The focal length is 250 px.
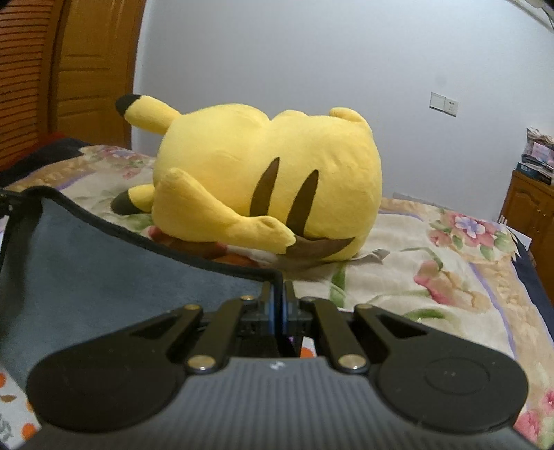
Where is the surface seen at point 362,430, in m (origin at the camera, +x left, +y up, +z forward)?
(-0.015, -0.037, 0.034)

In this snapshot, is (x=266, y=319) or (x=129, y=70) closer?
(x=266, y=319)

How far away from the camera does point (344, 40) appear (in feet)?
3.531

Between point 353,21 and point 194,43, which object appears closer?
point 353,21

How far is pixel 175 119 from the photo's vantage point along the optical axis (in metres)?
0.395

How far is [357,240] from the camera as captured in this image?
1.195 ft

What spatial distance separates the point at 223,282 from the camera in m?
0.161

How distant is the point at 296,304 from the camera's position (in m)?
0.103

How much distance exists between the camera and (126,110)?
38.9 cm

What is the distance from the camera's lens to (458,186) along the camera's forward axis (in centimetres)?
122.4

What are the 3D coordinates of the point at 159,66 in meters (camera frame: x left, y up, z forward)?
(0.815, 1.091, 1.359)

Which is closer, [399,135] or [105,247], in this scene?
[105,247]

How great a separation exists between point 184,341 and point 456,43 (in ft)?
5.524

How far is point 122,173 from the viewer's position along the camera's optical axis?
2.054ft

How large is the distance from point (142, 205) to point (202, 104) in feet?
3.963

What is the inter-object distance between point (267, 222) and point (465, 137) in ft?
4.645

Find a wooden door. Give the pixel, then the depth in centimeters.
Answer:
(94, 69), 103.2 centimeters

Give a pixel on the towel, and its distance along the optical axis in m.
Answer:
[104,263], 0.163 m

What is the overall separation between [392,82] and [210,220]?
130.2cm
